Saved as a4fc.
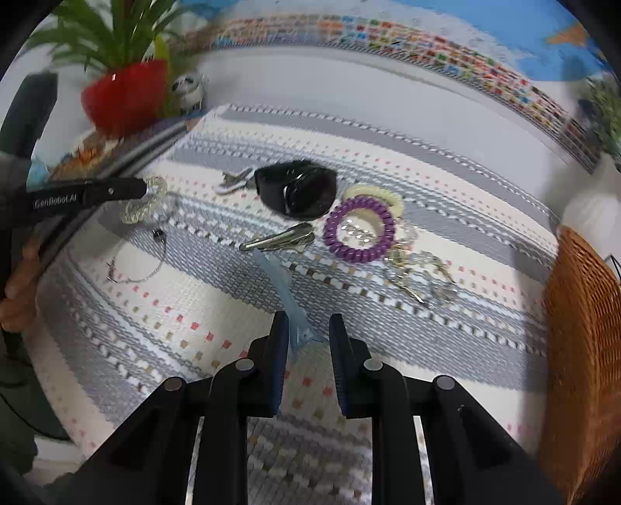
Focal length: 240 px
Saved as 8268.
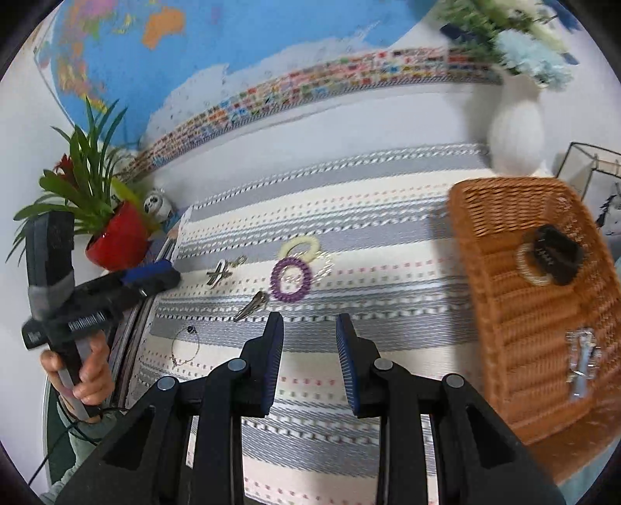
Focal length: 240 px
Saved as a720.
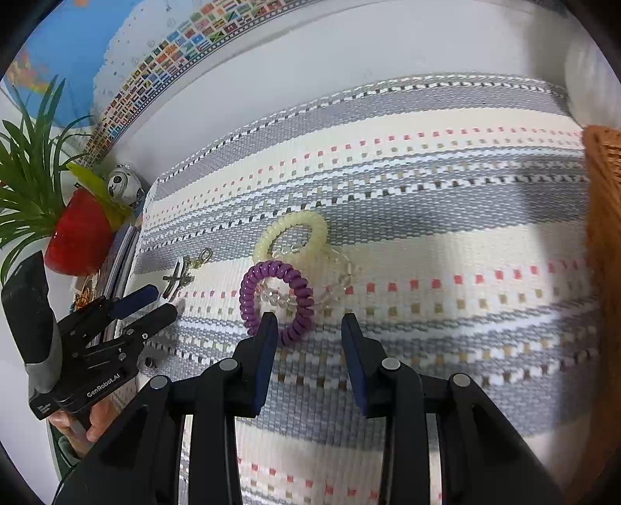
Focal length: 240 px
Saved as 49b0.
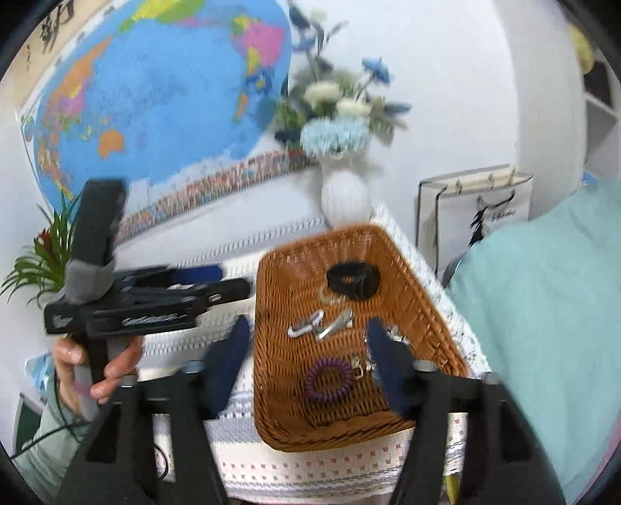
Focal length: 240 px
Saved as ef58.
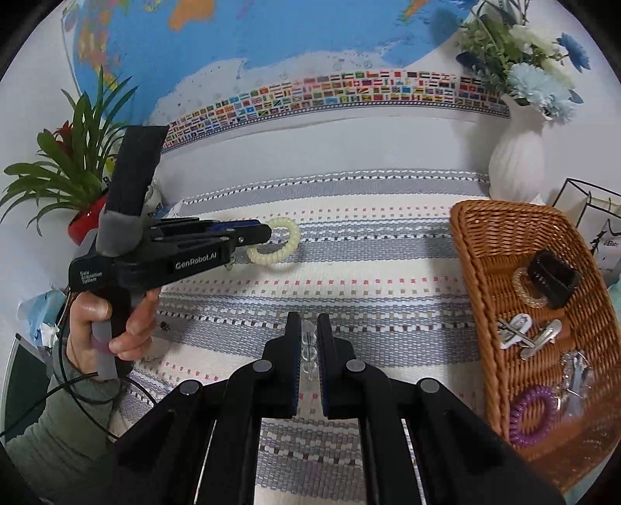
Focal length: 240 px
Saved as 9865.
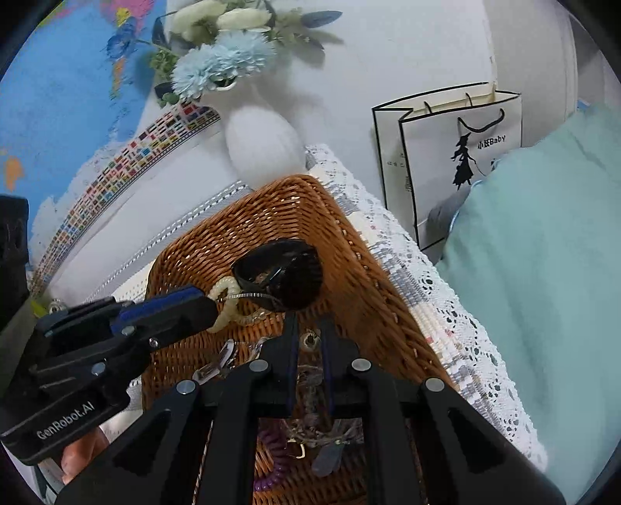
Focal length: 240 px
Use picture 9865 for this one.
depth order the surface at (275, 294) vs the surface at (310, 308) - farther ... The surface at (310, 308).
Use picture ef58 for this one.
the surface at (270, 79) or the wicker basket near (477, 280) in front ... The wicker basket near (477, 280).
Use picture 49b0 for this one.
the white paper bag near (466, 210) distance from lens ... 43.7 centimetres.
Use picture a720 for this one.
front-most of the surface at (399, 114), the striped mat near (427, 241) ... The striped mat near (427, 241).
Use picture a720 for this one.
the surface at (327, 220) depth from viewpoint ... 16.6 centimetres.
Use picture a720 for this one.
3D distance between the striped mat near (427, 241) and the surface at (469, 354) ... 6.9 centimetres.
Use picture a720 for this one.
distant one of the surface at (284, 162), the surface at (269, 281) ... The surface at (284, 162).
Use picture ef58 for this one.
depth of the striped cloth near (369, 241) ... 29.1 centimetres.
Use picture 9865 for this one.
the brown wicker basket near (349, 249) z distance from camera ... 14.4 centimetres.
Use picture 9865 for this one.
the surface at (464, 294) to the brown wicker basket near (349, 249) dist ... 10.2 centimetres.
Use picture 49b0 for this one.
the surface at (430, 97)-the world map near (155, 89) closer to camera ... The world map near (155, 89).
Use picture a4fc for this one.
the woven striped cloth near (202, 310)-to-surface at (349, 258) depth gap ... 2.6 centimetres.
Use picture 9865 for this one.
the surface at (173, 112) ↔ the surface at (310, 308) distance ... 33.8 centimetres.
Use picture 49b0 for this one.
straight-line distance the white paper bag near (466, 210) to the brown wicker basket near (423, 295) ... 33.2 centimetres.
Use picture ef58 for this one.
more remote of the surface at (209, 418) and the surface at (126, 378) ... The surface at (126, 378).
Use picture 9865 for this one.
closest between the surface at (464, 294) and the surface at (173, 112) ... The surface at (464, 294).
